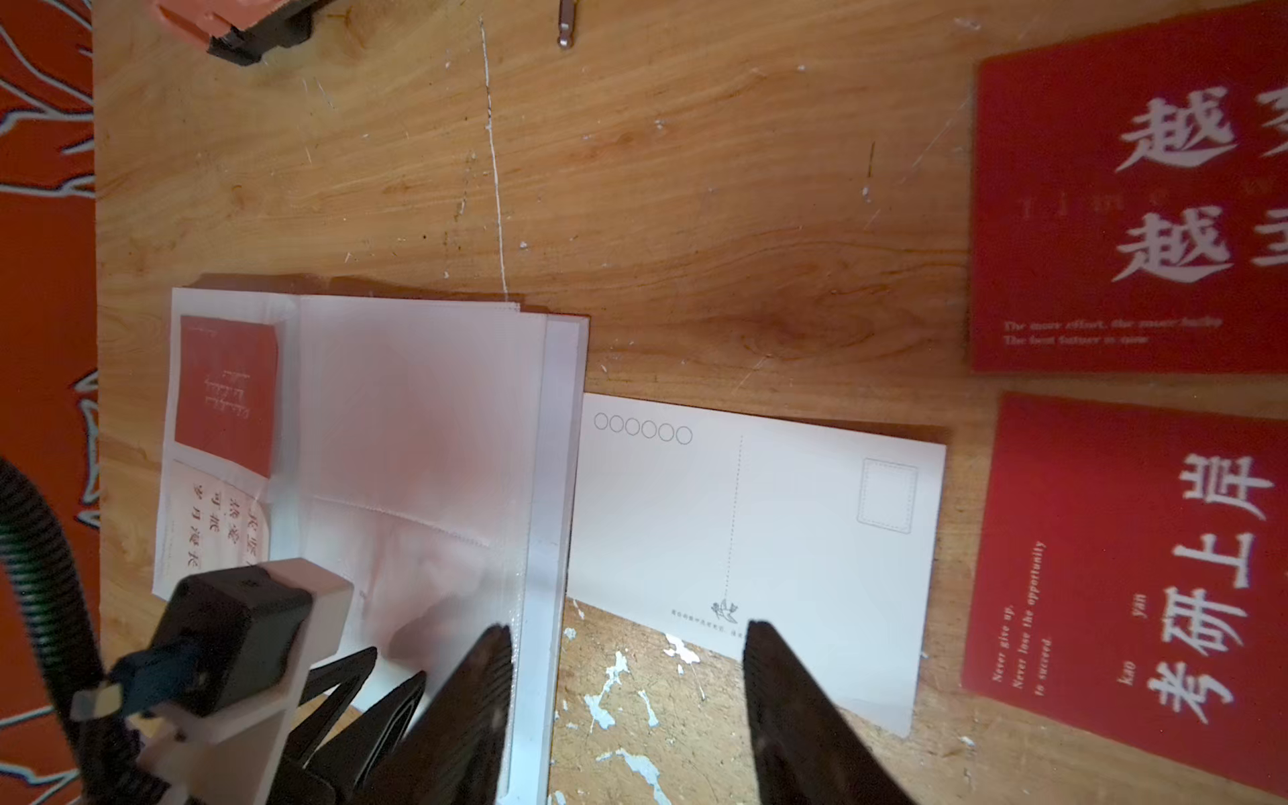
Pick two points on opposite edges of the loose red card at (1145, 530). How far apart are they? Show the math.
Physical size ≈ 9.2 cm
Edges: (1124, 743), (1157, 409)
Size in pixels = sqrt((1157 - 1124)^2 + (743 - 409)^2) = 336 px
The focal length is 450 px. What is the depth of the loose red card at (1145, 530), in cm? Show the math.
Depth = focal length * physical size / size in pixels = 450 * 9.2 / 336 = 12.3 cm
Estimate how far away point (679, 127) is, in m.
0.19
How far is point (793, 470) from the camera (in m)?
0.17
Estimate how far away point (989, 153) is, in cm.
14.4
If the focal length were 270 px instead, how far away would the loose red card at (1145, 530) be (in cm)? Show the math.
Depth = focal length * physical size / size in pixels = 270 * 9.2 / 336 = 7.4 cm
